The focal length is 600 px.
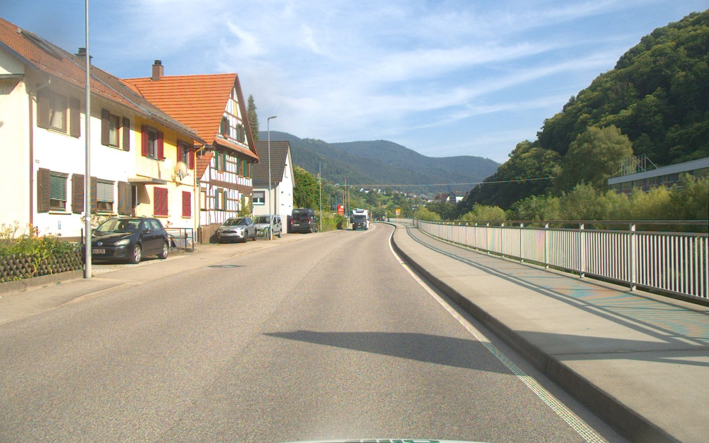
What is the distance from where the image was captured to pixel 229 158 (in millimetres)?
41811

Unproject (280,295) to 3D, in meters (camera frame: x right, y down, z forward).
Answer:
(-1.66, 1.54, 12.36)

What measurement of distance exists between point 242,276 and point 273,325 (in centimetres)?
801

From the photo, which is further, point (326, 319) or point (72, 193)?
point (72, 193)

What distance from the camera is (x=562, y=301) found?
32.1ft

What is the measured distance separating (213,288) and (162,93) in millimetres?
31882

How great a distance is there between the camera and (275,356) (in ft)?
22.7

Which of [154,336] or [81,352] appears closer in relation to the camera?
[81,352]

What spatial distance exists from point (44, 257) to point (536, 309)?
10087 mm

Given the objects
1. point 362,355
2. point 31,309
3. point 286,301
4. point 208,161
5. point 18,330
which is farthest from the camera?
point 208,161

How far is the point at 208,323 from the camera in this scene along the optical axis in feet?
29.7

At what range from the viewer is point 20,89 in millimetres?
18131

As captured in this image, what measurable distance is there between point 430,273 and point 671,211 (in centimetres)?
5813

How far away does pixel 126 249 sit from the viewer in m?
18.6

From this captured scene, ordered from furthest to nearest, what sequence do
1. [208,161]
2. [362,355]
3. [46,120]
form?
1. [208,161]
2. [46,120]
3. [362,355]

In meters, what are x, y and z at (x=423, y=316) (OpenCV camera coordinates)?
(1.03, 1.54, 9.76)

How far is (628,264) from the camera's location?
10.9m

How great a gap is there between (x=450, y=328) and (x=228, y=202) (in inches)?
1357

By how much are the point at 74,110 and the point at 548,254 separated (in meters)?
16.5

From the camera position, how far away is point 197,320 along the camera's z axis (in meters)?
9.16

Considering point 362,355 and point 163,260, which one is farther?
point 163,260

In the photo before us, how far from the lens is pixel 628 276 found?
10934mm

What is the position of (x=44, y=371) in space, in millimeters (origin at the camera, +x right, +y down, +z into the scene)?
(-3208, 1486, 6046)
